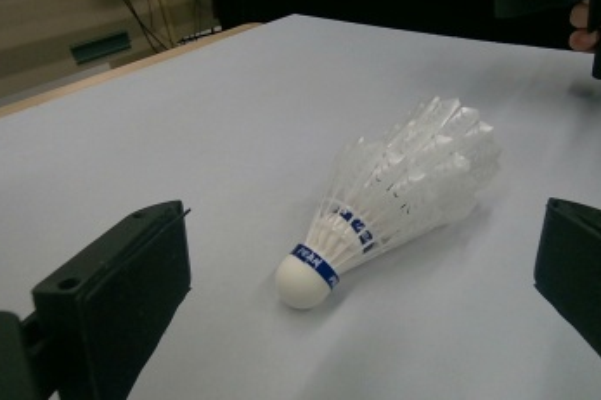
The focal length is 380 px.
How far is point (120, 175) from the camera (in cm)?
27.5
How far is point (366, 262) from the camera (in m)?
0.20
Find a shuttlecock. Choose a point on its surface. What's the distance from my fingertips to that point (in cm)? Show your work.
Where the fingertips would meet: at (353, 216), depth ≈ 11.4 cm
Shuttlecock: at (395, 201), depth ≈ 17.6 cm
Ahead = object depth - fingertip depth = 17.6 - 11.4 = 6.2 cm
Right of the fingertips ≈ 2.5 cm
Down from the fingertips ≈ -0.3 cm
Distance = sqrt(ahead^2 + right^2 + down^2) = sqrt(6.2^2 + 2.5^2 + (-0.3)^2) = 6.7 cm
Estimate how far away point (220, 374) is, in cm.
15.6
